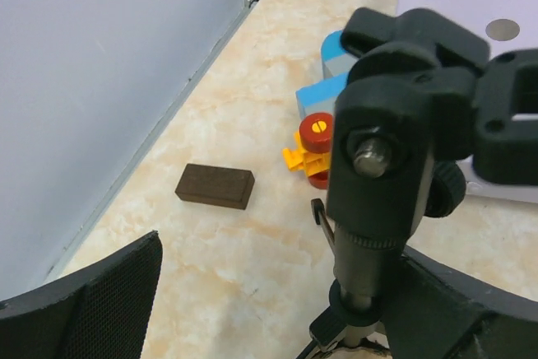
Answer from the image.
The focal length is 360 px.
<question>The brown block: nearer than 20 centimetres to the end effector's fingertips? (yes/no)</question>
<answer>yes</answer>
